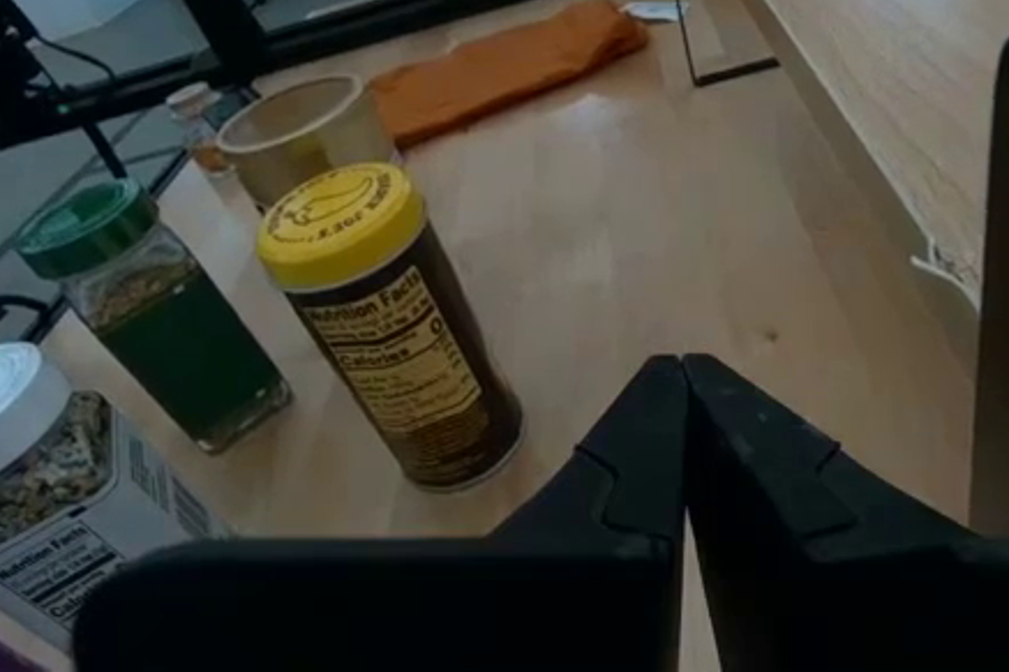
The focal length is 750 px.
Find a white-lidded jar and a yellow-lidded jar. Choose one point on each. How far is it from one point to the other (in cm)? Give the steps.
White-lidded jar: at (35, 483), depth ~ 18.9 cm
Yellow-lidded jar: at (354, 257), depth ~ 20.8 cm
Offset in the image plane ~ 9.5 cm
Depth offset = 20.8 - 18.9 = 1.9 cm
Straight-line distance = sqrt(offset in the image plane**2 + depth offset**2) = sqrt(9.5**2 + 1.9**2) = 9.7 cm
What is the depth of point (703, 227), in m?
0.35
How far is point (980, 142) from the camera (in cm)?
10.1
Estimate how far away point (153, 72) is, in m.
0.76
